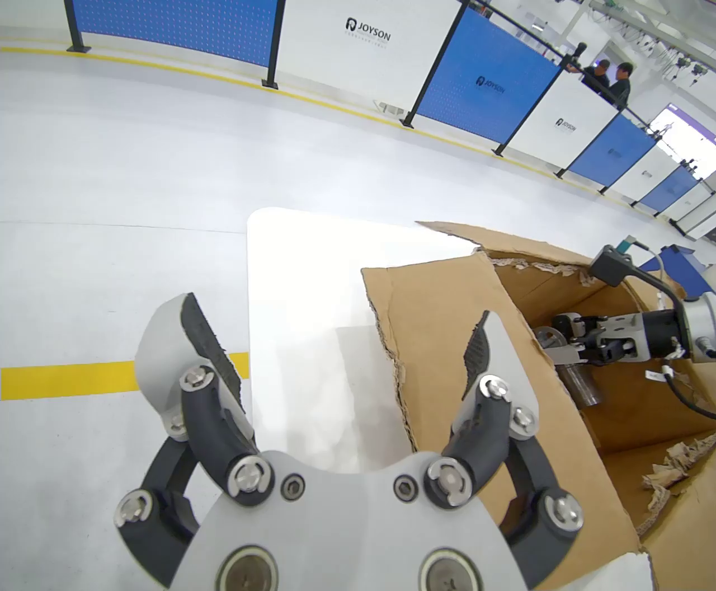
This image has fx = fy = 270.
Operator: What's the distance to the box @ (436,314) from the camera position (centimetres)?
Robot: 21.4
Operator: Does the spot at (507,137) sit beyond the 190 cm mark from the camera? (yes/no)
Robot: yes
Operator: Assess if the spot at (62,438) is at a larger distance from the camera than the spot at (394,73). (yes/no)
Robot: no
